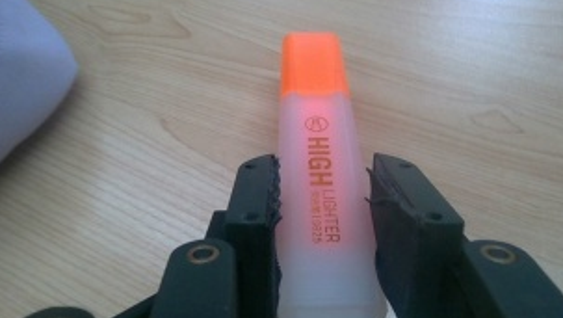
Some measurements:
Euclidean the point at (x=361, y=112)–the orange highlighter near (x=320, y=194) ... 8.8cm
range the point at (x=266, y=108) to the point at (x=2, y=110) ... 9.6cm
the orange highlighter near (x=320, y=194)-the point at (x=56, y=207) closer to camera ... the orange highlighter near (x=320, y=194)
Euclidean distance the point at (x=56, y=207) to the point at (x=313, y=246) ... 11.4cm
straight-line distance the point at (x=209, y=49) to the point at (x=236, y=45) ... 1.3cm
